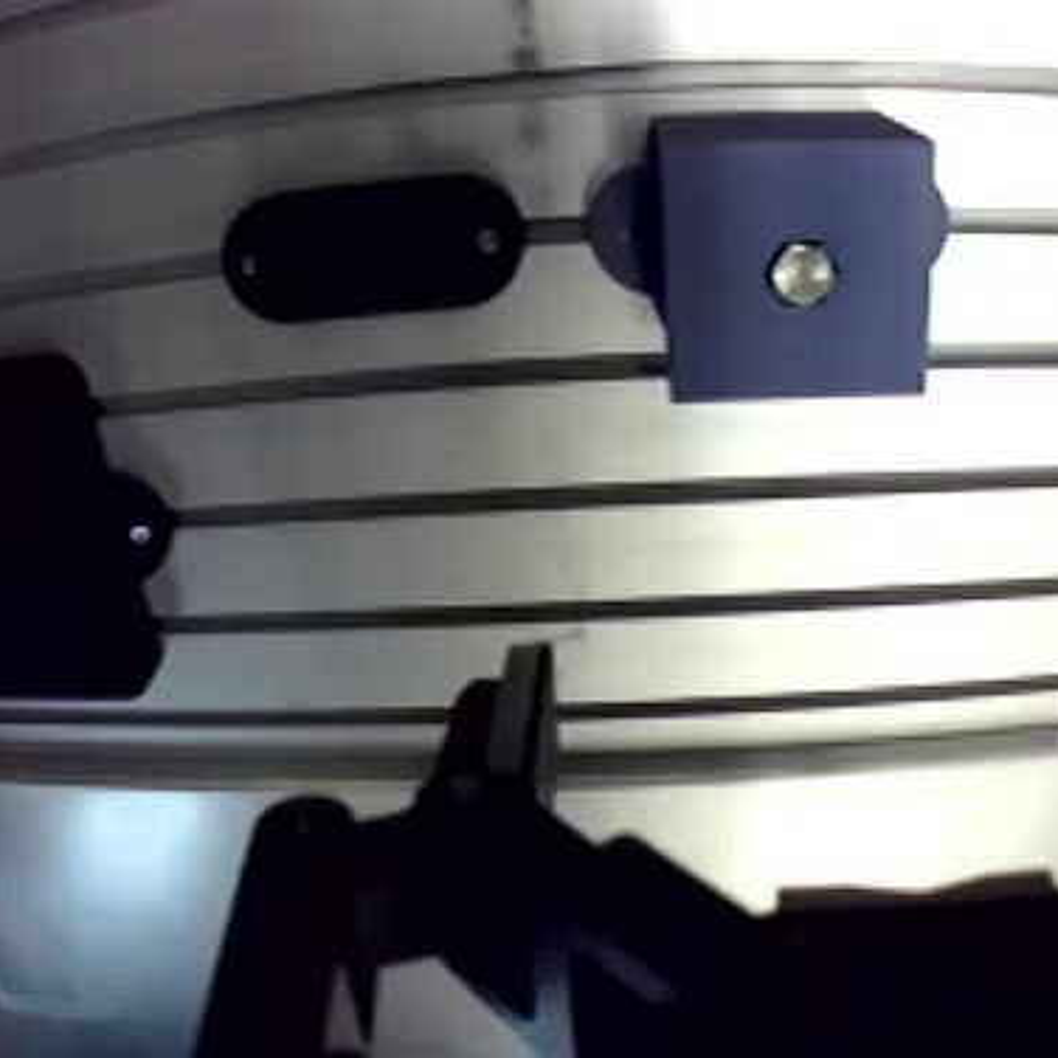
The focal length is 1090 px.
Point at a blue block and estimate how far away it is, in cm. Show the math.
Position in the image: (778, 181)
Edge pixels: (658, 259), (937, 251)
Span in the image = √((937 - 658)² + (259 - 251)²) = 279 px
Real span ≈ 7.7 cm
Depth = focal length × real span / span in the image = 1090 × 7.7 / 279 = 30.1 cm
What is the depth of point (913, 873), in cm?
48.5
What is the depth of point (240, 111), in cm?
33.3
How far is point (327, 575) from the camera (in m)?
0.414
